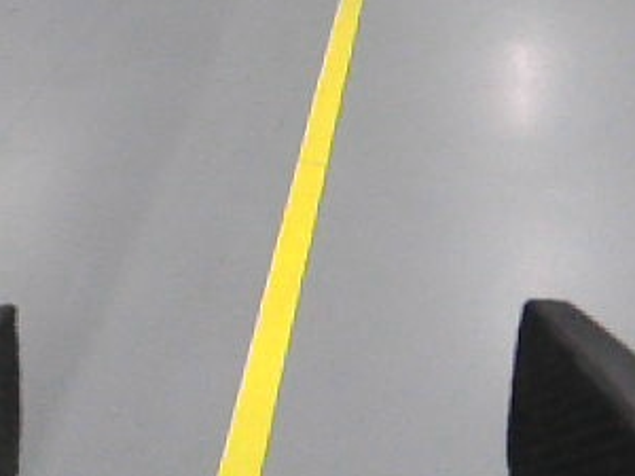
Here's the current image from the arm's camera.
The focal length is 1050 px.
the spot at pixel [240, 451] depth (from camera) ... 1.42 m
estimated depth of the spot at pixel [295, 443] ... 1.43 m
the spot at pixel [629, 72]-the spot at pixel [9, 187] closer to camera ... The spot at pixel [9, 187]
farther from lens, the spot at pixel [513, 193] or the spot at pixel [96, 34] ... The spot at pixel [96, 34]
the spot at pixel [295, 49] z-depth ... 2.28 m
